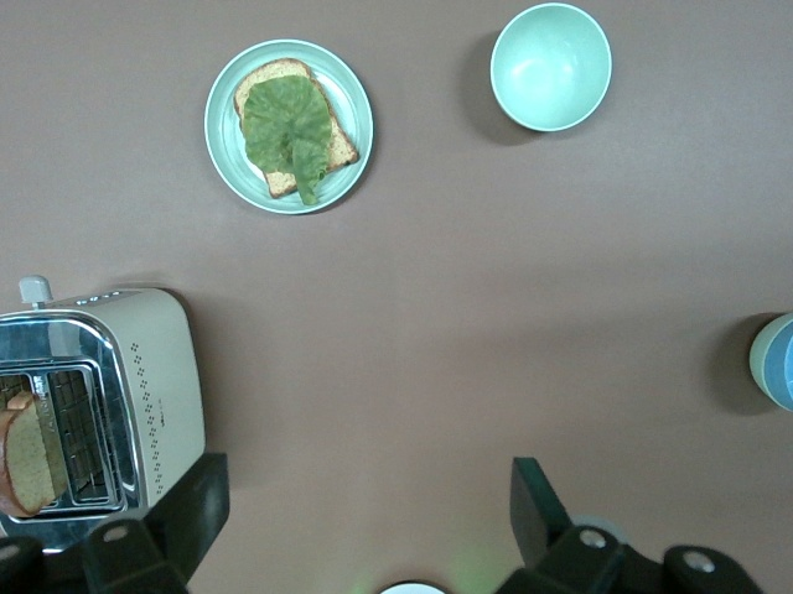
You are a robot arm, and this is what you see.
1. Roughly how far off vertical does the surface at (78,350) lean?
78°
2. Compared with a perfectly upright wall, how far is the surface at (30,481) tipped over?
16°
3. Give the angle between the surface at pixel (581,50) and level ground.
57°
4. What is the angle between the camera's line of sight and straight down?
9°
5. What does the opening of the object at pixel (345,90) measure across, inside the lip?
19 centimetres
